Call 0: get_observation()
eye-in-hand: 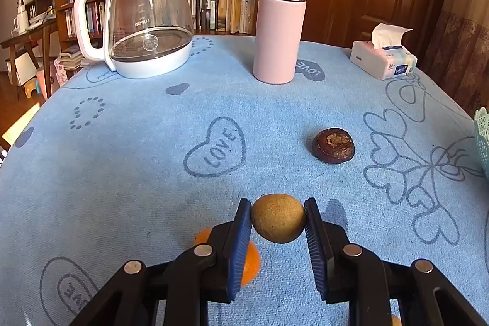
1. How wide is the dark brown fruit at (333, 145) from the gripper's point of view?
0.040 meters
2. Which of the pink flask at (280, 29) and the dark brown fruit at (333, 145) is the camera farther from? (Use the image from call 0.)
the pink flask
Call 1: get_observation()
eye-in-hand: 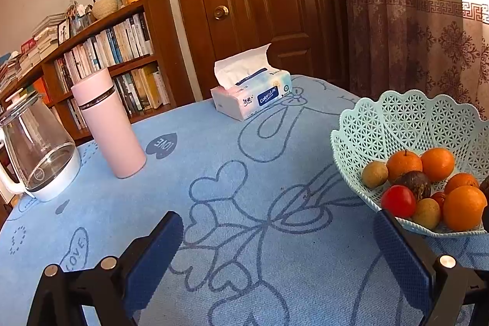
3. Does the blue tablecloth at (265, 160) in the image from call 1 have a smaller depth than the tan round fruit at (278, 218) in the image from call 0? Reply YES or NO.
NO
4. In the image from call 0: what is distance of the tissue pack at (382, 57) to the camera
0.386 meters
